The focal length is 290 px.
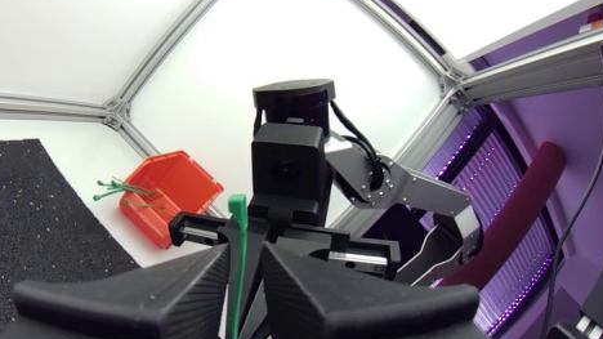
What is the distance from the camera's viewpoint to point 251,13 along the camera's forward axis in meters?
0.74

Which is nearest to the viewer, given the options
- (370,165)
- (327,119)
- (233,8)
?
(327,119)

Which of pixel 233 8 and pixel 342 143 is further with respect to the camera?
pixel 233 8

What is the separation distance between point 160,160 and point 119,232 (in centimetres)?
17.1

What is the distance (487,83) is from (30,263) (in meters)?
0.92

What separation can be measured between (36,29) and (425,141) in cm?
94.8

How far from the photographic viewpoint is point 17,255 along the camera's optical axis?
0.695 feet

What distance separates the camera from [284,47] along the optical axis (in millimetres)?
752

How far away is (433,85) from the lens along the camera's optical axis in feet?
2.52

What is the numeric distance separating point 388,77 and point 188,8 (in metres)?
0.60

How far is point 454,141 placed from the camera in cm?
249.8

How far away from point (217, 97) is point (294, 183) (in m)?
0.65

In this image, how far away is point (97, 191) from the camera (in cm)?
46.3

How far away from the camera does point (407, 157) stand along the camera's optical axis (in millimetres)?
767

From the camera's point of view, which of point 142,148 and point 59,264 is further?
point 142,148

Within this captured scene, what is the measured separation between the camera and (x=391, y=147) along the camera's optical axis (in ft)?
2.57

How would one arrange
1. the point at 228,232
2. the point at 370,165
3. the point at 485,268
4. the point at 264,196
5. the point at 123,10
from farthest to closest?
the point at 485,268, the point at 123,10, the point at 370,165, the point at 264,196, the point at 228,232

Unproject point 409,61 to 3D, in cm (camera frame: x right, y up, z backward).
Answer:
(31.9, 30.3, -76.1)

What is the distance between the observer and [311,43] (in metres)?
0.75

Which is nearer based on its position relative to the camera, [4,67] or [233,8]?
[4,67]

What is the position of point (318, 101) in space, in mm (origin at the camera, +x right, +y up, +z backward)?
(15, 56, -236)

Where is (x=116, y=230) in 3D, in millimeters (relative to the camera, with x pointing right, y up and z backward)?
(-322, -110, -434)

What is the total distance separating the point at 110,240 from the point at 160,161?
0.671ft
